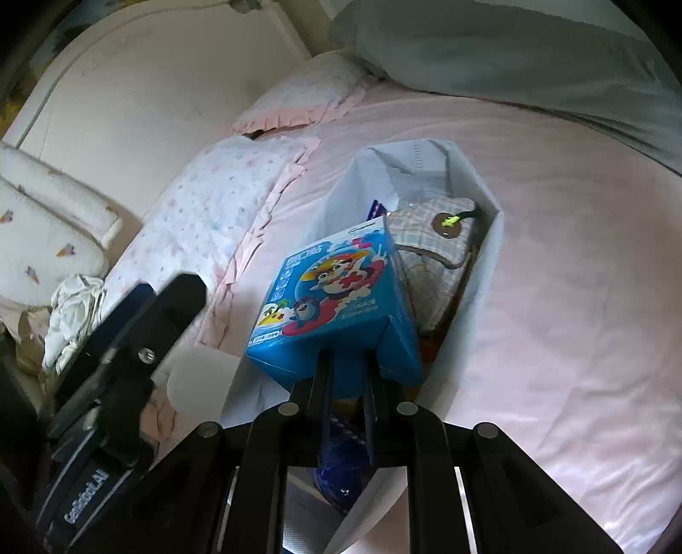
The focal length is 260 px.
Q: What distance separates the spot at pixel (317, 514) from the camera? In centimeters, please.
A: ~15.0 centimeters
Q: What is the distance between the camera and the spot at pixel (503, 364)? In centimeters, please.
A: ~19.1 centimeters
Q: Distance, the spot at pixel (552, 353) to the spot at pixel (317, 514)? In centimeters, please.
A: ~23.7 centimeters
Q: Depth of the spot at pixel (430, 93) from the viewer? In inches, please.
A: ~18.5 inches
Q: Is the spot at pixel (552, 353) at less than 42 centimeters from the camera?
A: yes
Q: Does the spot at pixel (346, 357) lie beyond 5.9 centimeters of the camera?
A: yes
